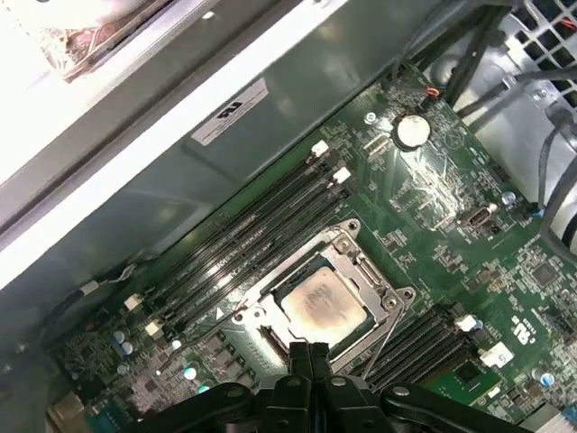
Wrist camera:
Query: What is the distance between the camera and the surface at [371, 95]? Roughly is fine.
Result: 9 inches
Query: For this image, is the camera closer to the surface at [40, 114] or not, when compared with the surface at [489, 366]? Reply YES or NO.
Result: NO
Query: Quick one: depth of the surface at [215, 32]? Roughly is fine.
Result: 3 inches
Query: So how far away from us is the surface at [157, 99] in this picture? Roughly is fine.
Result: 3 inches
